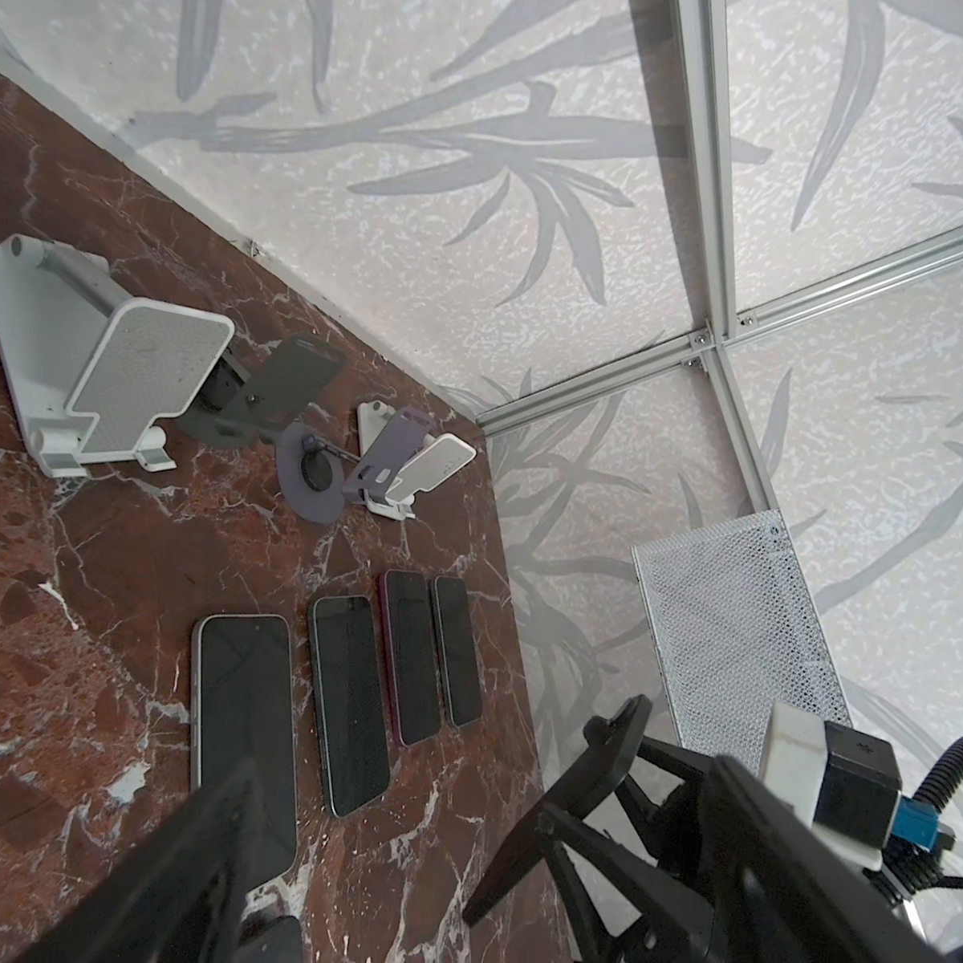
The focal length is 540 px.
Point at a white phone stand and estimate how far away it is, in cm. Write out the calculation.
Pixel: (106, 355)
Opposite edges: (33, 457), (111, 278)
Size in pixels = sqrt((111 - 33)**2 + (457 - 278)**2) = 195 px
True size ~ 9.3 cm
Depth = focal length * true size / size in pixels = 540 * 9.3 / 195 = 25.8 cm
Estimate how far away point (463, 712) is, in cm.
57.5
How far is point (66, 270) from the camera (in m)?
0.282
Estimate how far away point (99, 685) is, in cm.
27.4
